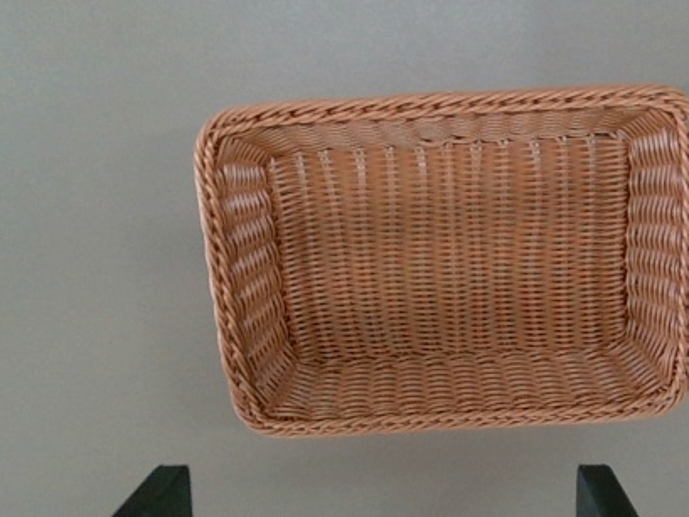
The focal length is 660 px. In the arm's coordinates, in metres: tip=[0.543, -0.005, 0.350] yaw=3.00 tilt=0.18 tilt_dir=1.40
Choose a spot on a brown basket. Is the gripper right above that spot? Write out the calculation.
Brown basket: at (433, 260)
Going straight down, the gripper lands at: (415, 195)
Gap right in the picture ≈ 0.014 m
Gap up in the picture ≈ -0.051 m
Picture right, in the arm's axes = (cos(yaw), sin(yaw)) = (cos(3.00), sin(3.00)) = (-0.990, 0.141)
Picture up, in the arm's axes = (-sin(yaw), cos(yaw)) = (-0.141, -0.990)
Move = gap right × picture right + gap up × picture up = 0.014 × (-0.990, 0.141) + (-0.051) × (-0.141, -0.990) = (-0.007, 0.052) m
Target = tip + move = (0.543, -0.005) + (-0.007, 0.052) = (0.536, 0.047) m
Distance to move = √((-0.007)² + 0.052²) = 0.052 m
Lined up (within 0.02 m)? 0.052 ≥ 0.02, so no
